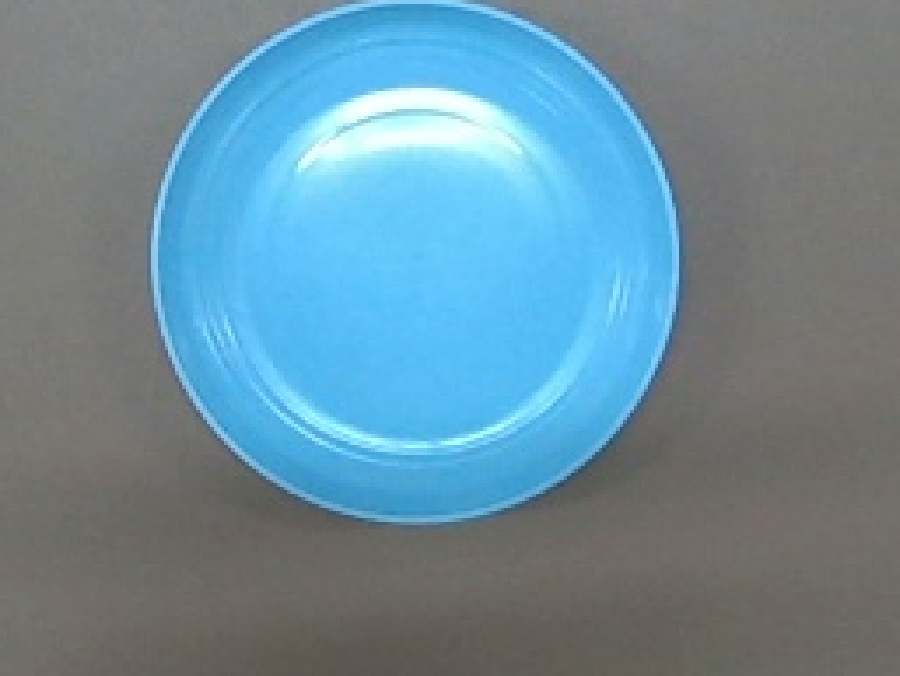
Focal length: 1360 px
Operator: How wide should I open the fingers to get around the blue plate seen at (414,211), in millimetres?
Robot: Just about 196 millimetres.
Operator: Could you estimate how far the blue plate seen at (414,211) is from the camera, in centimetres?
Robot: It's about 52.4 centimetres away.
